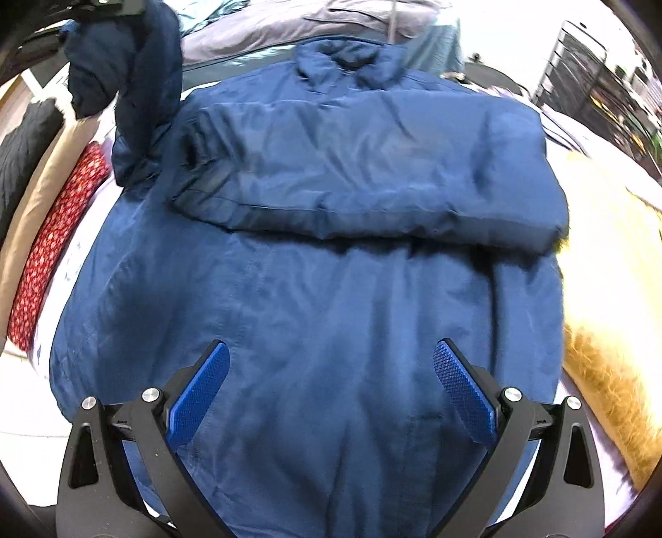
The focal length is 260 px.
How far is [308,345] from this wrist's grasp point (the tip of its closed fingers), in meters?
0.06

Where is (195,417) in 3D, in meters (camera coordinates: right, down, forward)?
(-0.047, 0.053, 0.071)

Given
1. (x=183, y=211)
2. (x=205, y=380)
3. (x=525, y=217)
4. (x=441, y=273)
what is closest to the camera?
(x=205, y=380)

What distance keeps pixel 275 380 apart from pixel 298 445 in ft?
0.17

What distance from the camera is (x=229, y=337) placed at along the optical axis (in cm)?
18.6

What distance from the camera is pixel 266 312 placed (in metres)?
0.19

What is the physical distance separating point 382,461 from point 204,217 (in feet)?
0.87

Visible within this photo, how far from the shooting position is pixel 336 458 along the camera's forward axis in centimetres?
14.5

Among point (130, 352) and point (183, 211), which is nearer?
point (130, 352)

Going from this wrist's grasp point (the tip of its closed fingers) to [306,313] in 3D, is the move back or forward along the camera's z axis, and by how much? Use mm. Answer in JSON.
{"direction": "forward", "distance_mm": 60}

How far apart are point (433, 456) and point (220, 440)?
0.16 metres

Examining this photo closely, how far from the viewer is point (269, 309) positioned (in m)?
0.19

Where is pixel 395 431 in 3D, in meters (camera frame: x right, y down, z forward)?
(0.047, 0.113, 0.148)

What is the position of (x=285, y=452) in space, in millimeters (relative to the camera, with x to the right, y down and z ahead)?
(-31, 134, 150)

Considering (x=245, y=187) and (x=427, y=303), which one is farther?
(x=245, y=187)

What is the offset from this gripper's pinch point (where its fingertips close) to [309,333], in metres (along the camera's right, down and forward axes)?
(-0.015, 0.010, 0.054)

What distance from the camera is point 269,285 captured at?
20.1 cm

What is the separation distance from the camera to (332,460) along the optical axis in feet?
0.47

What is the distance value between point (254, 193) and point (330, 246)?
0.279 ft

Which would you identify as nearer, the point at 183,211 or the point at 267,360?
the point at 267,360

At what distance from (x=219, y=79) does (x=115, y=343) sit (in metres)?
1.19

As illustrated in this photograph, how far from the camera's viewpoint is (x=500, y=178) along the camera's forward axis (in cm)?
15.5

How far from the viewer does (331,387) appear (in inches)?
6.54

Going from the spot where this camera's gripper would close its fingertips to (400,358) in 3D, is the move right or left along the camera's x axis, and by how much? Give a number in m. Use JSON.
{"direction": "right", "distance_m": 0.049}

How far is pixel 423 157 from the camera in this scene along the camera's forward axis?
0.640ft

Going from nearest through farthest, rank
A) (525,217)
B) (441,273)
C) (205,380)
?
1. (205,380)
2. (525,217)
3. (441,273)

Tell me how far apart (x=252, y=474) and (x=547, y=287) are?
26.7cm
